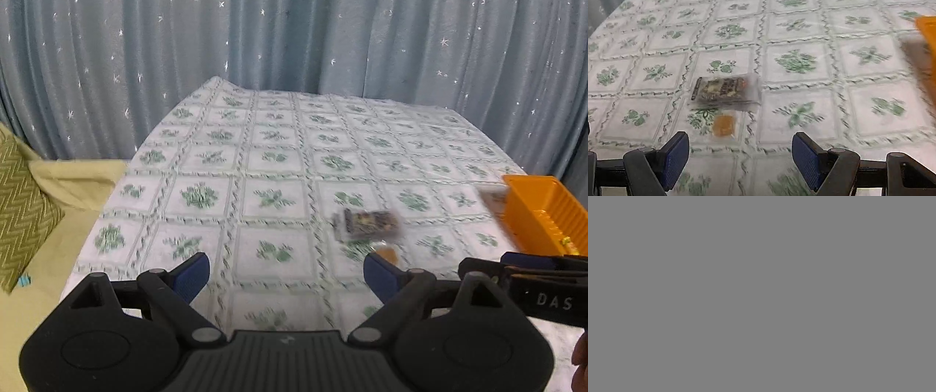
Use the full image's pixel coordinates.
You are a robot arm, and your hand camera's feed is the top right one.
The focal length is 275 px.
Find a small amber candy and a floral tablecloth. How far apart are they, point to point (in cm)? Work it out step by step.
Small amber candy: at (723, 125), depth ~ 28.6 cm
Floral tablecloth: at (795, 2), depth ~ 47.8 cm
Difference in the image plane ~ 21.8 cm
Depth difference = 47.8 - 28.6 = 19.2 cm
Total distance = sqrt(difference in the image plane**2 + depth difference**2) = sqrt(21.8**2 + 19.2**2) = 29.0 cm
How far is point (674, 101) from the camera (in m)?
0.344
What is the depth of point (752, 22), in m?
0.447
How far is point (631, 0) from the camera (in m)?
0.657
